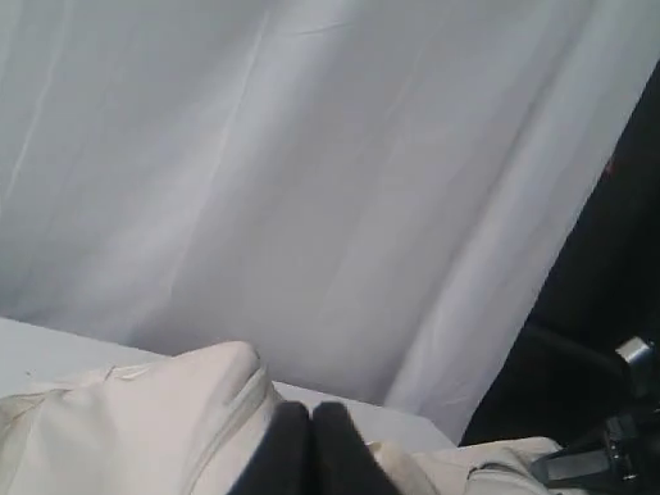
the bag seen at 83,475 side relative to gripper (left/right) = left
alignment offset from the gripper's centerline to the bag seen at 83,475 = left 13.1 cm; down 17.0 cm
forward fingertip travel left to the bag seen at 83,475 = 21.3 cm
